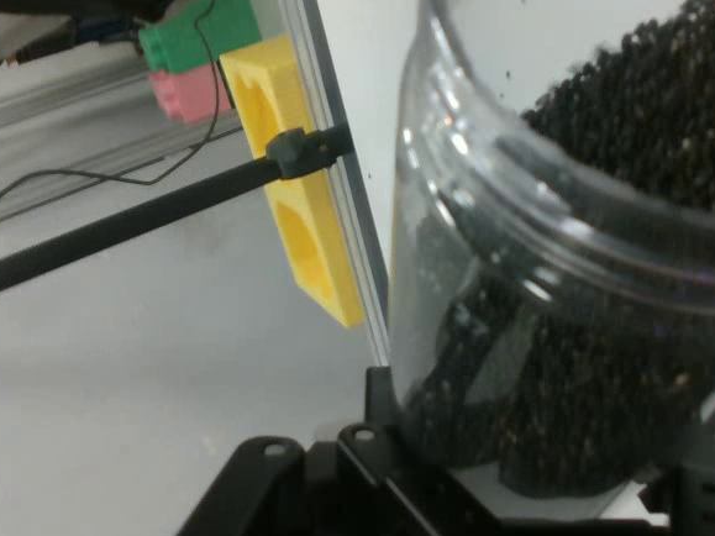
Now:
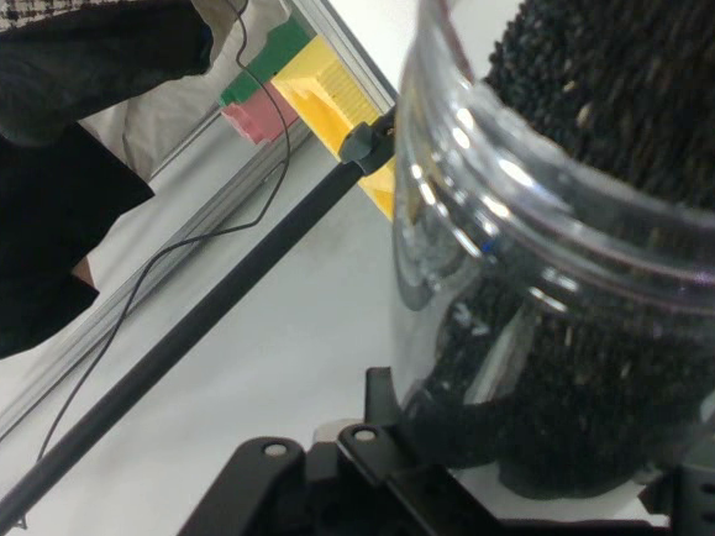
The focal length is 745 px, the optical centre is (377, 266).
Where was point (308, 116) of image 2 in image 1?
[242, 106]
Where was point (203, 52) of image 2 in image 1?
[160, 3]
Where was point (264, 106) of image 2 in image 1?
[198, 85]
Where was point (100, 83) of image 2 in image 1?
out of view
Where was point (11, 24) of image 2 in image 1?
out of view
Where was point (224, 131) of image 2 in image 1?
[141, 96]
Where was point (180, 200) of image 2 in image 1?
[71, 142]
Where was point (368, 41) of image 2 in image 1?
[337, 52]
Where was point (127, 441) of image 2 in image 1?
out of view
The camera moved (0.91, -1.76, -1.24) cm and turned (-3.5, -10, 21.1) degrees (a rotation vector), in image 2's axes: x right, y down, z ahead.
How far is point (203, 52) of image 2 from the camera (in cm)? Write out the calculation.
Match in image 1: (160, 3)
Lens distortion: small
Without the rotation = (160, 3) rotated by (3.5, 10, -21.1) degrees = (205, 36)
Shift in y = 36 − 52 = -16 px
Pixels from centre = 36 − 266 = -230 px
Depth = (focal length × move down − pixels from centre × move ahead) / shift = (745 × (-1.76) − (-230) × (-1.24)) / (-16) = (-1311.2 − 285.2) / (-16) = -1596.4 / (-16) = 99.8 cm
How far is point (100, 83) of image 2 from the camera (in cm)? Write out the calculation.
Match in image 1: out of view, so can't triangulate
Depth by eye ≈ 93.1 cm
